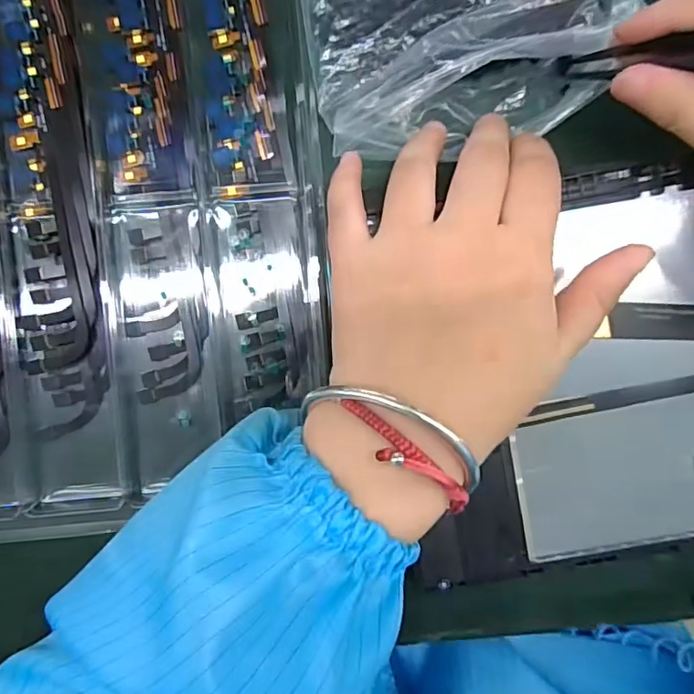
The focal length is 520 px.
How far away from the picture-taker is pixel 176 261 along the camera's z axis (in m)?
0.209

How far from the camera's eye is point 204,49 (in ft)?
0.688

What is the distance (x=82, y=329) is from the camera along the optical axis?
0.656 ft

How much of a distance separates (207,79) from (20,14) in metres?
0.076

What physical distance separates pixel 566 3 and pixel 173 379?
220 millimetres

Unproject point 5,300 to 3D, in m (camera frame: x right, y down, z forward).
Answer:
(-0.139, -0.019, 0.193)

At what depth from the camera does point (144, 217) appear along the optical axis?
20.6cm

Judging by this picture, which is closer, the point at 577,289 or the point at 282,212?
the point at 577,289

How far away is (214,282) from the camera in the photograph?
212 millimetres

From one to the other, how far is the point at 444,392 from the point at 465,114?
5.03 inches

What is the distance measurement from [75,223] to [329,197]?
0.338ft

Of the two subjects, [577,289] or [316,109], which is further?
[316,109]

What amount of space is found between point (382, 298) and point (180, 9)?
0.503ft

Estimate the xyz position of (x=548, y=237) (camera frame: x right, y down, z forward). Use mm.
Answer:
(64, -37, 182)

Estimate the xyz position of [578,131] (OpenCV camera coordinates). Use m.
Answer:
(0.099, -0.097, 0.245)

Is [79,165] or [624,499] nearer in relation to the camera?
[79,165]

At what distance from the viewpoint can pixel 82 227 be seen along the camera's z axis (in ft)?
0.648

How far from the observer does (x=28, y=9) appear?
0.624 ft

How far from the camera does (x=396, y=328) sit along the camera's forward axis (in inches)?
6.56

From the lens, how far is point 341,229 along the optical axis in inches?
7.42

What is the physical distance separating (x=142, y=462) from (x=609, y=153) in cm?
24.5
